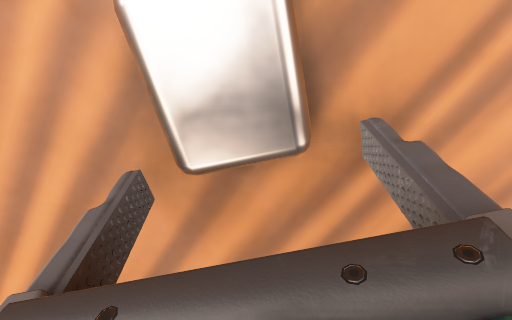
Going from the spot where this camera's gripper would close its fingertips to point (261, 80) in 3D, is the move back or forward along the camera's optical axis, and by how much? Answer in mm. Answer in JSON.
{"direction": "back", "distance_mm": 28}

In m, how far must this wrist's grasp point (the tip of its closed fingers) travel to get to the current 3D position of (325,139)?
0.04

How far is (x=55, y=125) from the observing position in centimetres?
15.4

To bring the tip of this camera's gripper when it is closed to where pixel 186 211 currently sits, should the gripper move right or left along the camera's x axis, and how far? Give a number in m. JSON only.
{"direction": "left", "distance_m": 0.040}

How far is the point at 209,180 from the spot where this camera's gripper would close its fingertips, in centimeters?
3.3

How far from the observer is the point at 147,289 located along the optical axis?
6.5cm

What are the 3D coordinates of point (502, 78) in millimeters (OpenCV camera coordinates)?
(120, -40, 146)

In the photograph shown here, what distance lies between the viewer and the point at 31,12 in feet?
0.42

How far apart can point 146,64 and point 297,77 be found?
62 mm

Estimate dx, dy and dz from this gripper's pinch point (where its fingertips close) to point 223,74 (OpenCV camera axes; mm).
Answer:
(-11, -36, -30)

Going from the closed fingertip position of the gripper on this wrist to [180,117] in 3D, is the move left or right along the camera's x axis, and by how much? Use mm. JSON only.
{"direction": "left", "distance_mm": 31}

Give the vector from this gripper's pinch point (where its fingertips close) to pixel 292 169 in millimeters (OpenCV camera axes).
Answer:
(23, 4, 16)

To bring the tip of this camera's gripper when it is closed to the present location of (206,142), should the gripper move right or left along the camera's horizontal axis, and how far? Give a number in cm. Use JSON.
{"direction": "left", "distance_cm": 2.0}

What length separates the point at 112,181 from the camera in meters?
0.17

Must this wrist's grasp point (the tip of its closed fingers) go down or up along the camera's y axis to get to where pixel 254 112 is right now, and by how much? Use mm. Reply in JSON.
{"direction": "up", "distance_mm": 22}

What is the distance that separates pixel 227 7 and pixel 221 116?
1.70 inches

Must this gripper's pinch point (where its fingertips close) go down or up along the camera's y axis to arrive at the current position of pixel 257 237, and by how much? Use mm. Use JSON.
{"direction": "down", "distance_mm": 49}

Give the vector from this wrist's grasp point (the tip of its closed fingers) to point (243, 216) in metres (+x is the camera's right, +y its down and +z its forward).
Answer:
(-0.005, 0.034, 0.032)

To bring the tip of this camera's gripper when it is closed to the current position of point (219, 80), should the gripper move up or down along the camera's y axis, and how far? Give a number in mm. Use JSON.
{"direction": "up", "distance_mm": 34}
